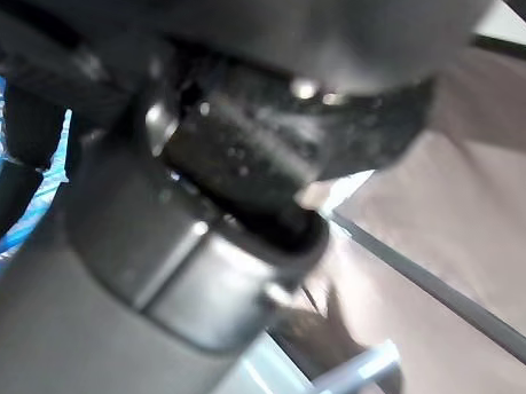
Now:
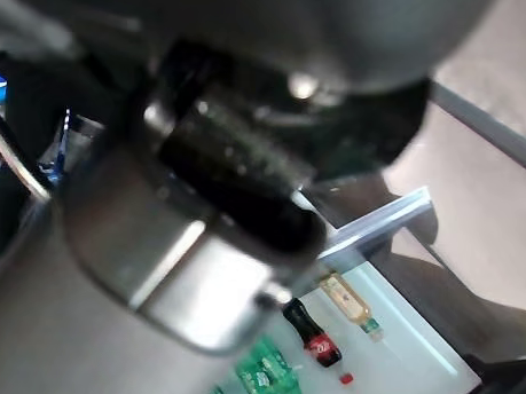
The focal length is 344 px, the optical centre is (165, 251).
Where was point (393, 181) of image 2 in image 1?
[355, 329]
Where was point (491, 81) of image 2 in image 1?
[437, 250]
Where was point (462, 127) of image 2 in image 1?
[415, 287]
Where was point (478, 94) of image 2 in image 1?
[427, 260]
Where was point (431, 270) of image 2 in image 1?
out of view
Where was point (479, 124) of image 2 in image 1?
[431, 286]
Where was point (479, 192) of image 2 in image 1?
[439, 350]
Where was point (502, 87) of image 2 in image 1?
[448, 256]
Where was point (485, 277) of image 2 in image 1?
out of view
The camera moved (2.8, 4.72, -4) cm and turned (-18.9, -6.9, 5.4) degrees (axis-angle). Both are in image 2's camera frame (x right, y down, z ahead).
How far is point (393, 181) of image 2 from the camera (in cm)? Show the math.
In image 1: (355, 329)
Lens distortion: small
Corrected for the turn = (355, 329) rotated by (18.9, 6.9, -5.4) degrees = (412, 194)
Parallax in x = 412 - 393 = 19 px
Pixels from centre = 412 - 165 = 247 px
Depth = (focal length * move right - pixels from centre * move ahead) / parallax = (344 * 2.8 - 247 * (-4)) / 19 = (963.2 - (-988)) / 19 = 1951.2 / 19 = 102.7 cm
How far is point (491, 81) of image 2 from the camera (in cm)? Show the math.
In image 1: (437, 250)
Lens distortion: too large to triangulate
Depth ≈ 73.8 cm
